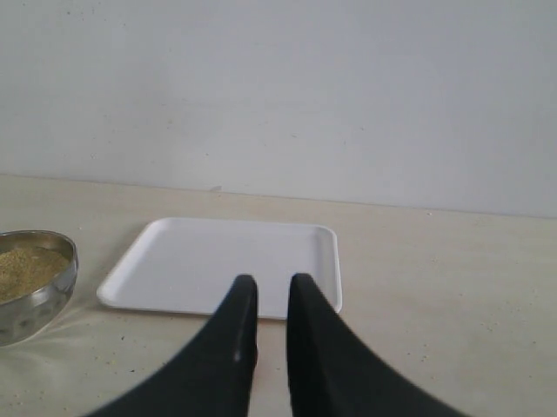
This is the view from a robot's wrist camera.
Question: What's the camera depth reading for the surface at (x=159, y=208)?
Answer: 66.6 cm

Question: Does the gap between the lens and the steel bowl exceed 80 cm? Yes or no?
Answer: No

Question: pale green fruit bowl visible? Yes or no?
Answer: No

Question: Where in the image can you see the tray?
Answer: (x=218, y=261)

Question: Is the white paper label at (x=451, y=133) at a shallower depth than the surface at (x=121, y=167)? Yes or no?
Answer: No white paper label visible

